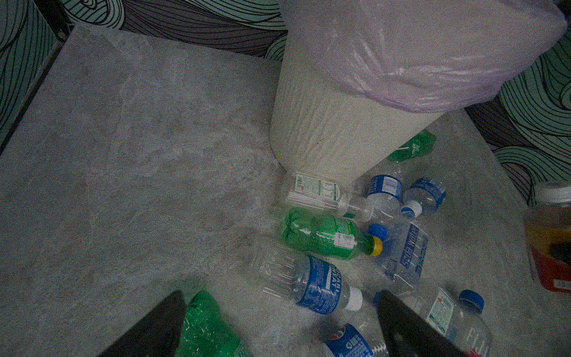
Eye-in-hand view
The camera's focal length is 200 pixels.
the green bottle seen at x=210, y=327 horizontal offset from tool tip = 76 millimeters left
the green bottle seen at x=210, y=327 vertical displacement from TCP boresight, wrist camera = 141 millimeters down
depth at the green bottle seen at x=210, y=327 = 218 millimeters
